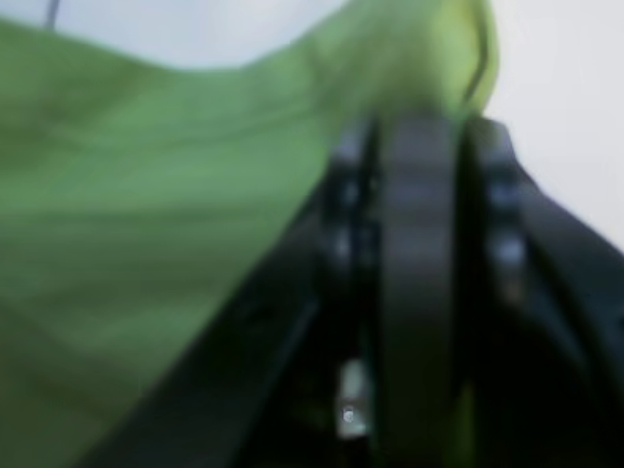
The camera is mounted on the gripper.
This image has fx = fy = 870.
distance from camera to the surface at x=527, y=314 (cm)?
9 cm.
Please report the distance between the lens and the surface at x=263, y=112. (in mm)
170 mm.
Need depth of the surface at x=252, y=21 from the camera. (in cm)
20 cm.
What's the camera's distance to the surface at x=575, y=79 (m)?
0.20 m.
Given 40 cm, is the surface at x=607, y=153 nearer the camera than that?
Yep.
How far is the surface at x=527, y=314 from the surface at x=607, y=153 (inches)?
5 in.
